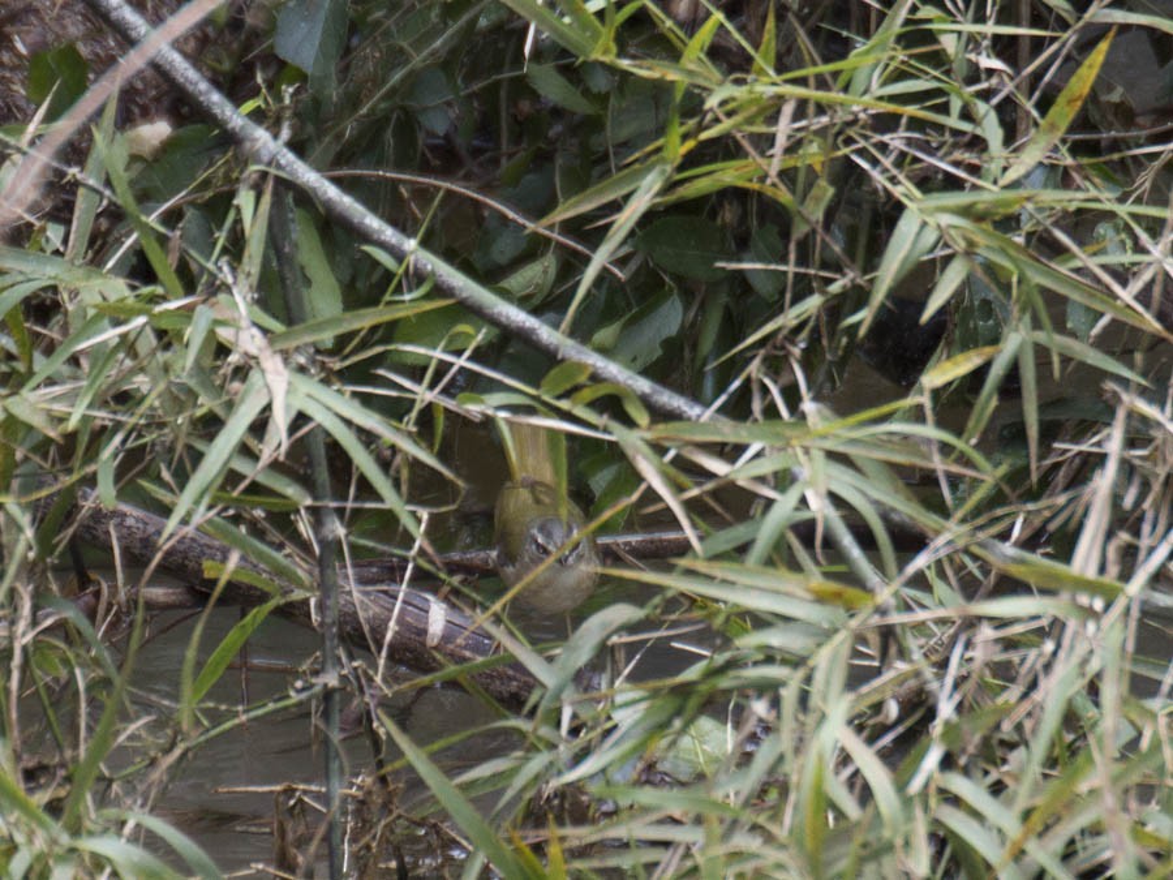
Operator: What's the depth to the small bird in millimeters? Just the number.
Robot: 1085
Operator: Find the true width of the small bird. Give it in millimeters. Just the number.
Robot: 44
